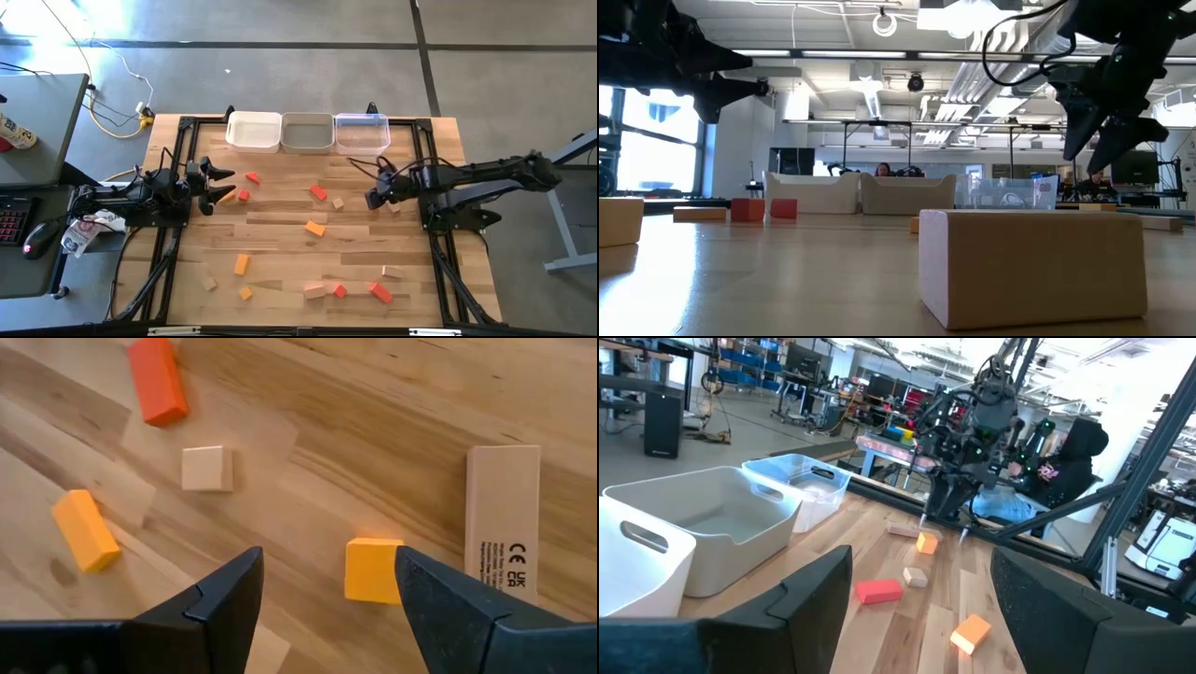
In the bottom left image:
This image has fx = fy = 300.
[request] From the camera, how far is the pale bar at (503,513)?
[reply] ~152 millimeters.
[request] How much distance separates the camera from pixel (118,527)?
[reply] ~240 millimeters.
[request] Depth reading at pixel (547,563)?
[reply] ~156 millimeters.
[request] So how far away from us is pixel (562,485) in this picture?
[reply] ~155 millimeters.
[request] Not the pixel distance, the real one: how far is pixel (108,354) from the orange-yellow cube at (373,570)?
[reply] ~268 millimeters.
[request] I want to know how far pixel (552,372) is from the camera.
[reply] ~158 millimeters.
[request] For this image, determine the depth of the orange-yellow cube at (373,570).
[reply] ~168 millimeters.
[request] What is the Euclidean distance between pixel (459,372) and the pale bar at (503,513)?
[reply] ~83 millimeters.
